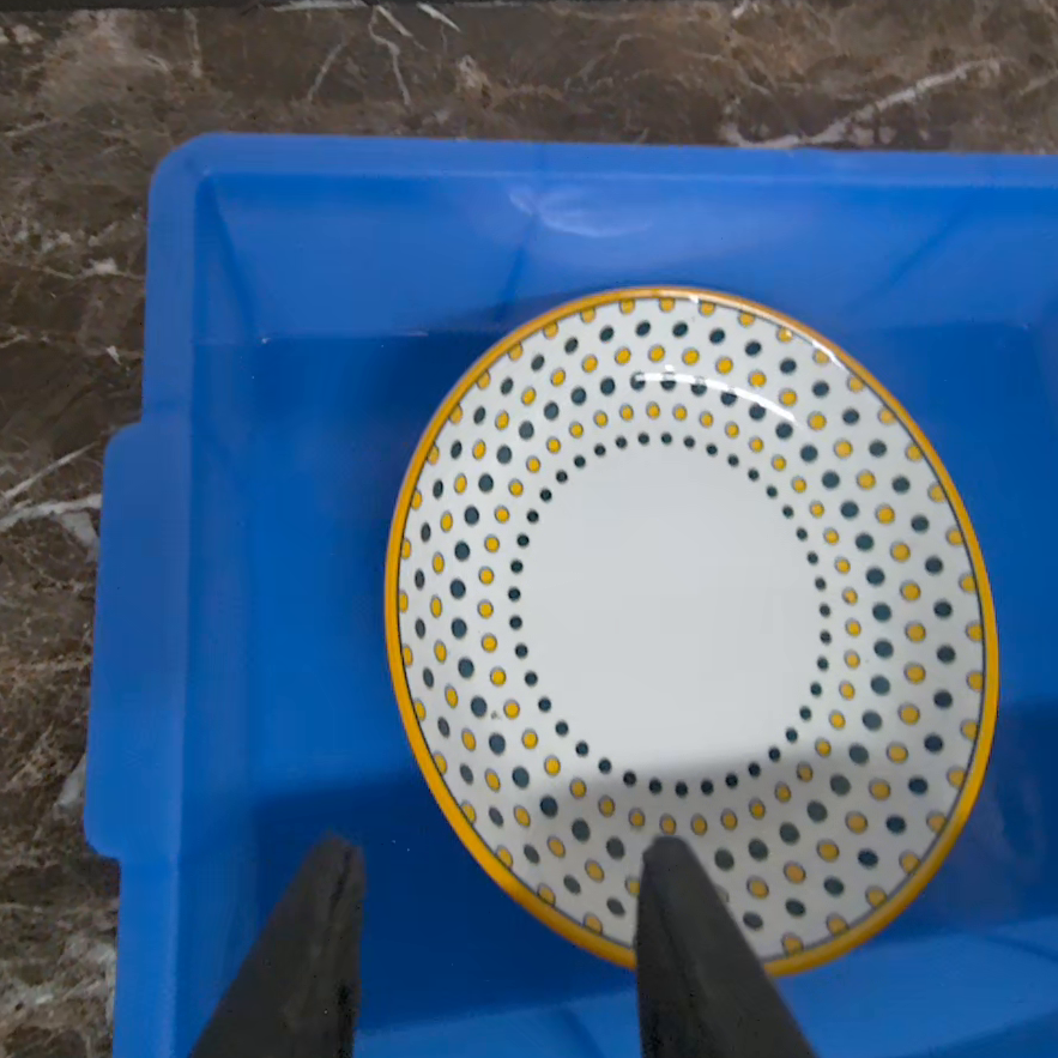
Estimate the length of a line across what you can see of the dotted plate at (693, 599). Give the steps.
Real span ≈ 19.9 cm
Edge pixels: (389, 614), (996, 644)
Span in pixels = √((996 − 389)² + (644 − 614)²) = 608 px
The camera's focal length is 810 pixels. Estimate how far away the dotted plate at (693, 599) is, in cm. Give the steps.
Distance = focal length × real span ÷ span in pixels = 810 × 19.9 ÷ 608 = 26.5 cm
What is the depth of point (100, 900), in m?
0.25
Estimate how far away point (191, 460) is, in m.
0.19
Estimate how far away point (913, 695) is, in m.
0.27
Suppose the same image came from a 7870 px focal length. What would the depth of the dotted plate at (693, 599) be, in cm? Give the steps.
Distance = focal length × real span ÷ span in pixels = 7870 × 19.9 ÷ 608 = 257.6 cm
